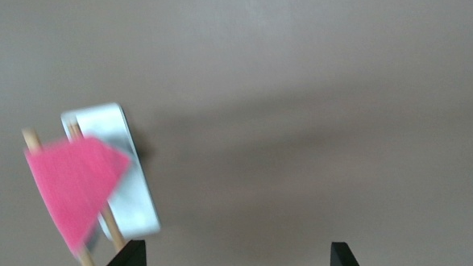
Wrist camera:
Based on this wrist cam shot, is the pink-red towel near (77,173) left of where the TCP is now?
yes
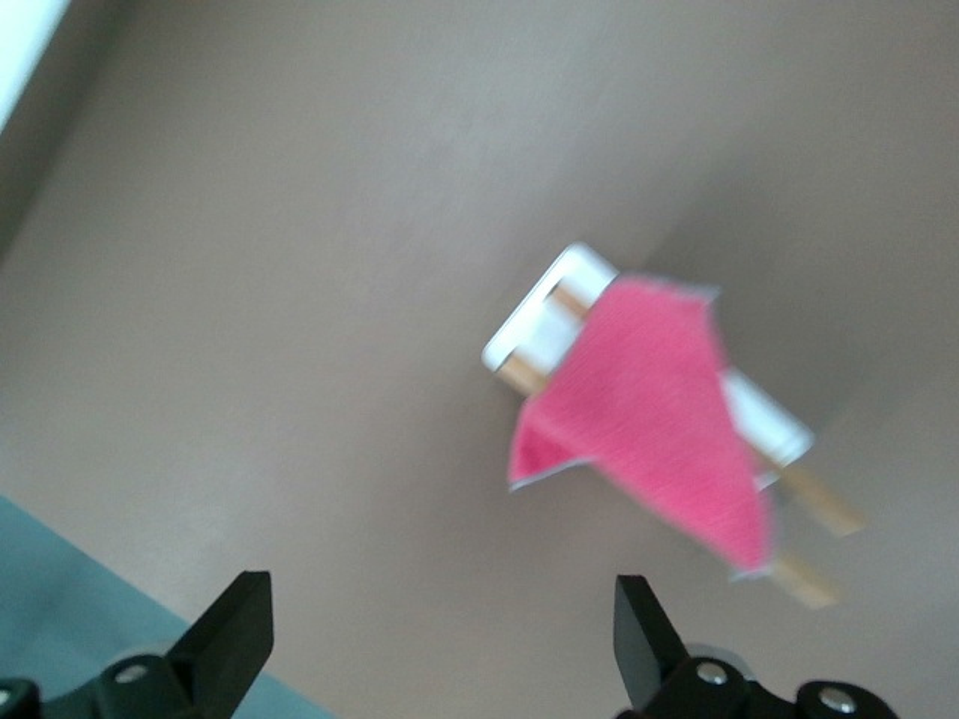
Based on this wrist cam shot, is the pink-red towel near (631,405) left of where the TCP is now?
no
